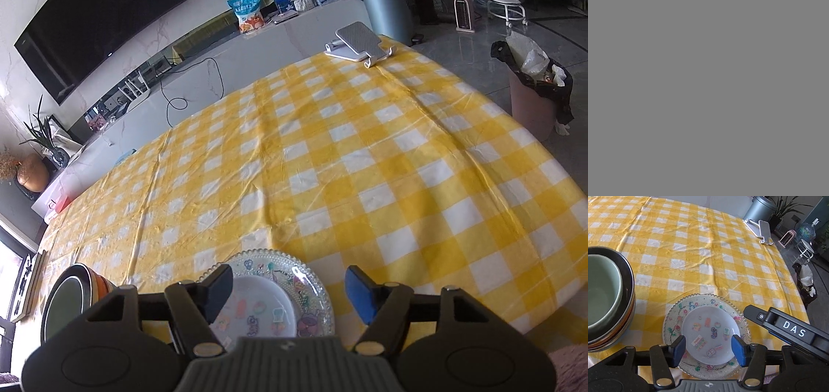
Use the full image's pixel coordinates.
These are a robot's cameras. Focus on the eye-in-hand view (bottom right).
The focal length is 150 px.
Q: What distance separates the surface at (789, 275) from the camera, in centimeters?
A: Estimated at 46.9 centimeters.
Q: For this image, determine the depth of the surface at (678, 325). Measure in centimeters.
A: It's about 22.6 centimeters away.
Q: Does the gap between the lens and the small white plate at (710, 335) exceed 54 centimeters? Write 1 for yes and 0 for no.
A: 0
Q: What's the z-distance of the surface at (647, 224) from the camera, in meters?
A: About 0.357 meters.
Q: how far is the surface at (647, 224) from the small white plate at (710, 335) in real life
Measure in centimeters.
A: About 33.3 centimeters, straight-line.
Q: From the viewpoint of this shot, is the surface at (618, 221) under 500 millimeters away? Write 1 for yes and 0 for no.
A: 1
